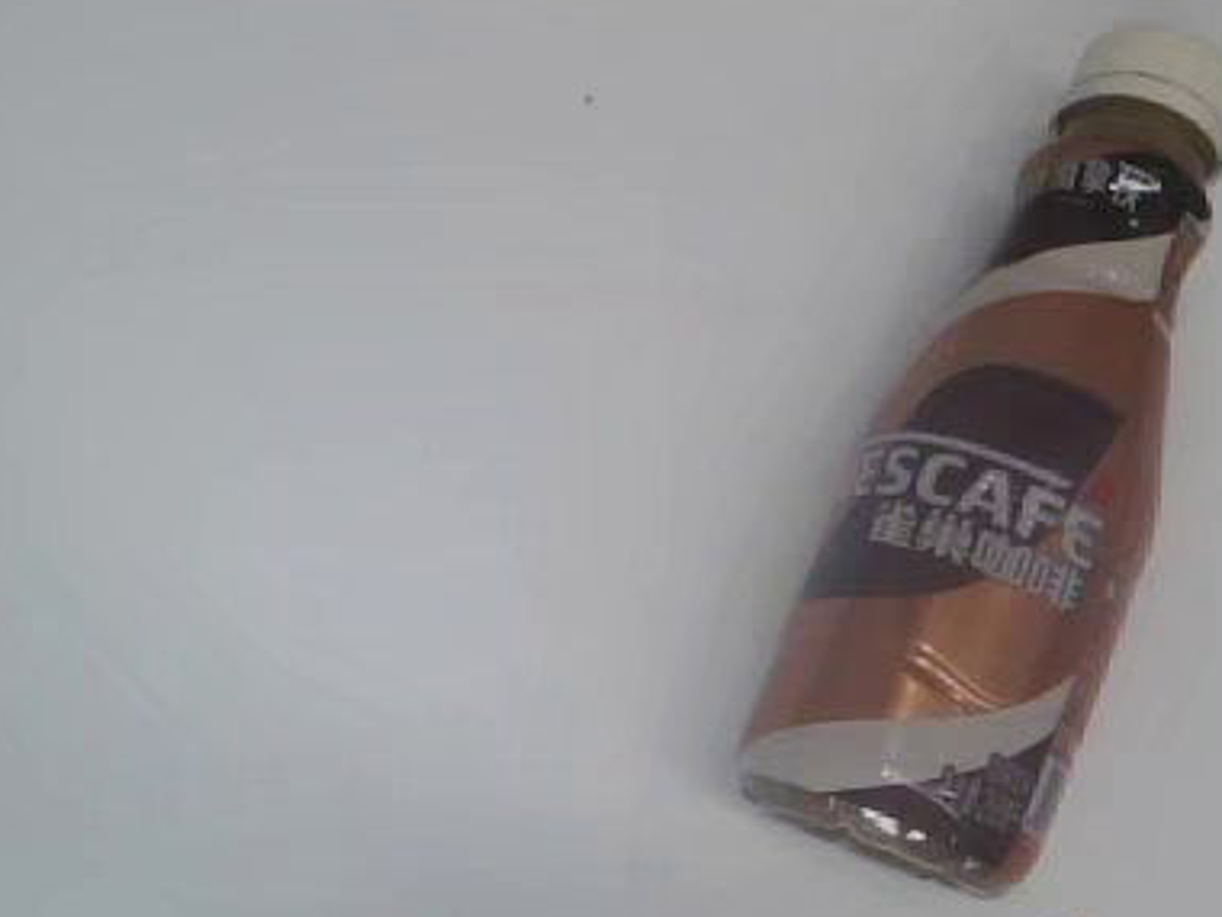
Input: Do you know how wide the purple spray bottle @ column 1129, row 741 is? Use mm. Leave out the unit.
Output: purple spray bottle not found
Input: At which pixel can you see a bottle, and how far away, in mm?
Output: column 998, row 561, 268 millimeters
